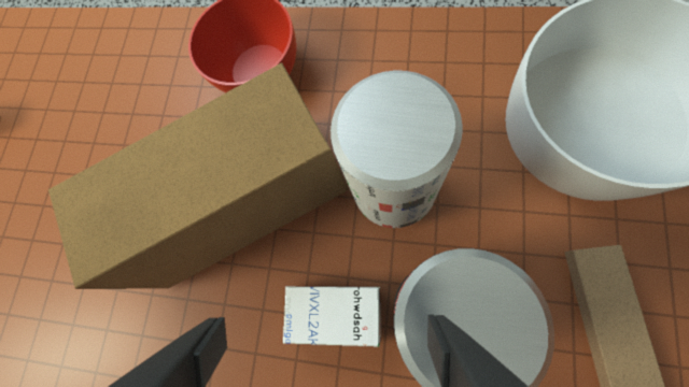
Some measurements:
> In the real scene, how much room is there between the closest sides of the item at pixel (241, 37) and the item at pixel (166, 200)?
3.2 centimetres
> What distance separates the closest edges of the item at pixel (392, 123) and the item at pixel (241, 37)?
9.5 centimetres
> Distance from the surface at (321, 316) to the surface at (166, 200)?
12.6 centimetres
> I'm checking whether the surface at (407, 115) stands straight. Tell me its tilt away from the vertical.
90 degrees
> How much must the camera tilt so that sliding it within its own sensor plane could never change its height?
17 degrees
